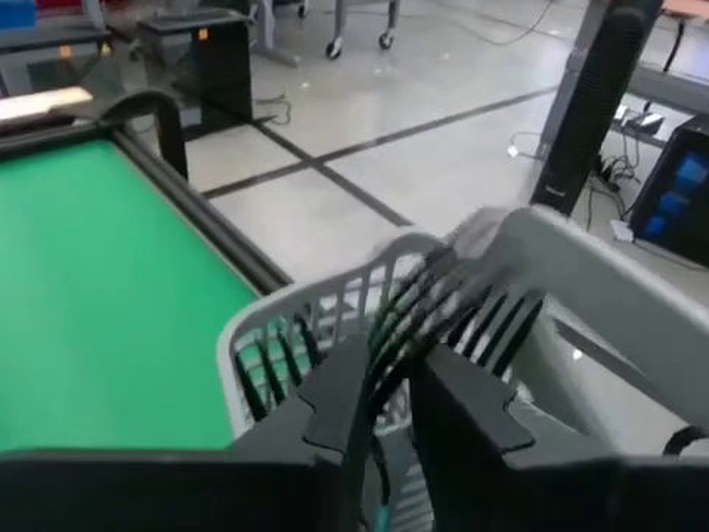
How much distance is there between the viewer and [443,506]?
0.269 ft

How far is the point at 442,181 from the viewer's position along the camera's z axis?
83.40 inches

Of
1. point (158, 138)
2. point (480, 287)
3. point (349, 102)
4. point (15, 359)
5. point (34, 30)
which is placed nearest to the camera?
point (480, 287)

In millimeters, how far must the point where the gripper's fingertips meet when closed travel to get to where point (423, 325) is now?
15

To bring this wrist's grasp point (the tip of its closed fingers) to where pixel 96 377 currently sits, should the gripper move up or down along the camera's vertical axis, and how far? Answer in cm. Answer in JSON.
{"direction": "down", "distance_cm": 5.4}

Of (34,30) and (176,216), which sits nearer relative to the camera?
(176,216)

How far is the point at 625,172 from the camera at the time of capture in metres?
2.364

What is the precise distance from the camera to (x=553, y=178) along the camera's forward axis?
1.487 metres

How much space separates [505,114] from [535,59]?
4.057 feet

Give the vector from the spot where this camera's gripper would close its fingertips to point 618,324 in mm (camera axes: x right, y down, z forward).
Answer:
(53, -6, 1)

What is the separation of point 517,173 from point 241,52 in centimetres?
139.4

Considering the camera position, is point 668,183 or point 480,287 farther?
point 668,183

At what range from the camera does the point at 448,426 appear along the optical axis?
0.079 m

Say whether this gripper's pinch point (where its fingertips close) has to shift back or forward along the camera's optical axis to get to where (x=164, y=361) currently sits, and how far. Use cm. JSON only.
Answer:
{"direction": "forward", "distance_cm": 21.2}

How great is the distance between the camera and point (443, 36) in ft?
12.895

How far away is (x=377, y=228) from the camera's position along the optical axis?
1810 mm

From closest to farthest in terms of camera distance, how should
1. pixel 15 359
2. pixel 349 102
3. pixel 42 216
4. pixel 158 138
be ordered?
pixel 15 359 → pixel 42 216 → pixel 158 138 → pixel 349 102

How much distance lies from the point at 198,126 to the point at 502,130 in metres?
1.579

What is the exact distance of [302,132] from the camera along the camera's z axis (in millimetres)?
2391

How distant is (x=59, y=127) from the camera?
53.0 cm

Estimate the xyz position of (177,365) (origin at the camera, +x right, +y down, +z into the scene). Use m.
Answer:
(-0.119, 0.067, 0.319)

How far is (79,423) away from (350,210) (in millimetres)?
1642

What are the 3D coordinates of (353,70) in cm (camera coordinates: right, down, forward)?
(-0.6, -129.2, 315.1)

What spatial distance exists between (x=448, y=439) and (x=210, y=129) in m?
2.418

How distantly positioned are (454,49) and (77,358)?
3.922m

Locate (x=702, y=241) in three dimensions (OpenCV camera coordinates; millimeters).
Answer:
(1383, -97, 1909)

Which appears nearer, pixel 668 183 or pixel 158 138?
pixel 158 138
